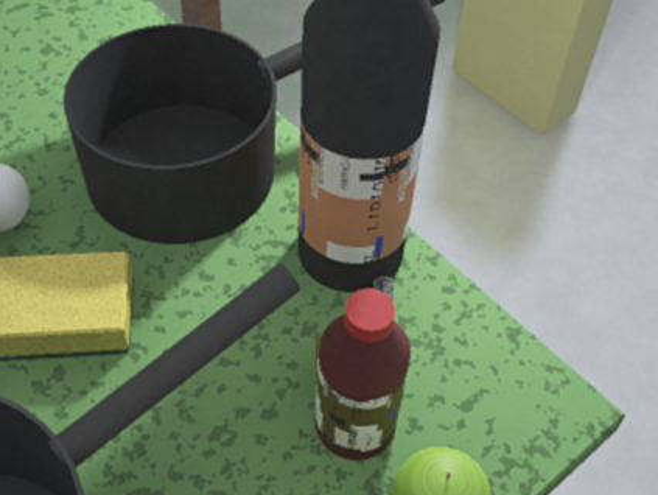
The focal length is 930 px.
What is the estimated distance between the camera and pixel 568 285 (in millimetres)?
1705

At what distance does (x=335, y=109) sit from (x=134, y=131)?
30.5 cm

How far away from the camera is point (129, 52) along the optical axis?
796mm

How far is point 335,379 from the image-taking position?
1.902 ft

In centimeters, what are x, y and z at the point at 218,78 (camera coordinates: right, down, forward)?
(-9.9, -15.2, 82.9)

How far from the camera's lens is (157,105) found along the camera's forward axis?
2.802 feet

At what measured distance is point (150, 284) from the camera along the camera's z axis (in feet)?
2.43

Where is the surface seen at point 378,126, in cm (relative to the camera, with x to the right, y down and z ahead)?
(3.2, -7.8, 59.7)

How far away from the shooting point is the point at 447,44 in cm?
211.1

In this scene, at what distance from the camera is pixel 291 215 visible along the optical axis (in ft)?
2.59

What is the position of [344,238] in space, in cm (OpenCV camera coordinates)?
(1.2, -0.6, 68.9)

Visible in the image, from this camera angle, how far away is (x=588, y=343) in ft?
5.35

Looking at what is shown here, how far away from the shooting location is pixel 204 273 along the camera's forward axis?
0.75 metres
